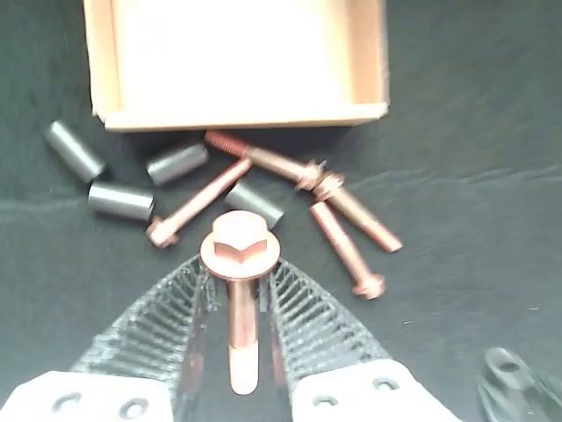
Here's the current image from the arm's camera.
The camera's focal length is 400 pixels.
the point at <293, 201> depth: 9.8 in.
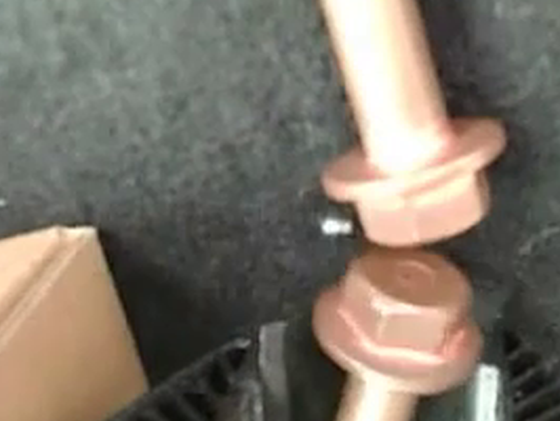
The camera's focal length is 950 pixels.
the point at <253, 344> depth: 5.0 in.
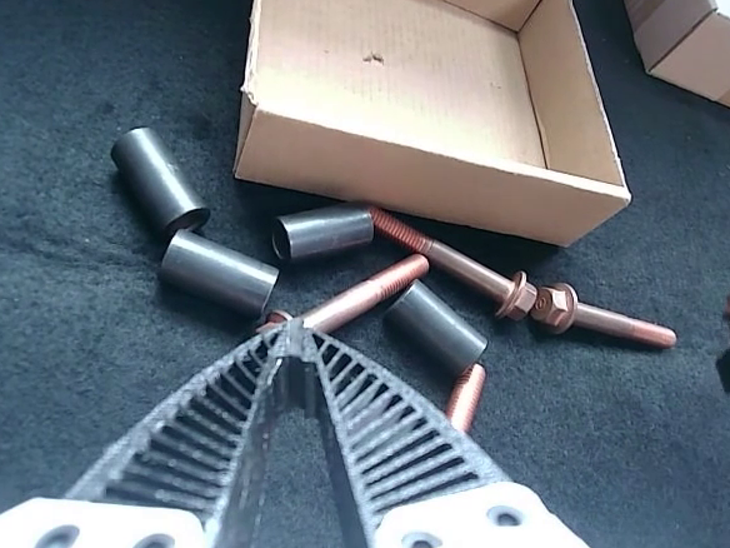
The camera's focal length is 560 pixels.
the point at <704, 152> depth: 13.4 in.
